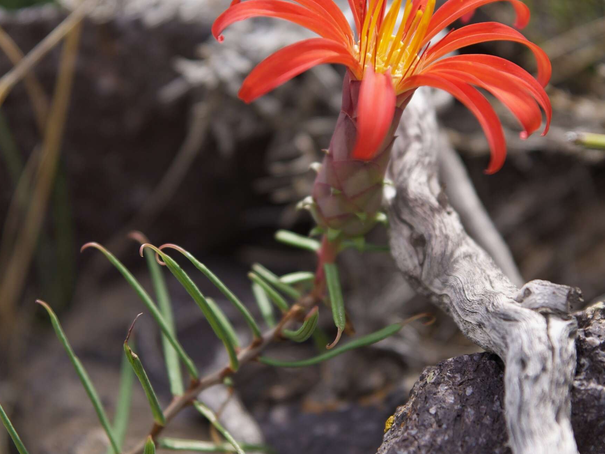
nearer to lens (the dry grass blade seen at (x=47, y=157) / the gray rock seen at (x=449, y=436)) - the gray rock
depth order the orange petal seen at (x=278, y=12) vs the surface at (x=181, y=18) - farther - the surface at (x=181, y=18)
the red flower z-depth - 0.160 m
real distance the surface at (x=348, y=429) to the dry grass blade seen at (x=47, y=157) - 0.102 m
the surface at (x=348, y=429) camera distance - 0.205 m
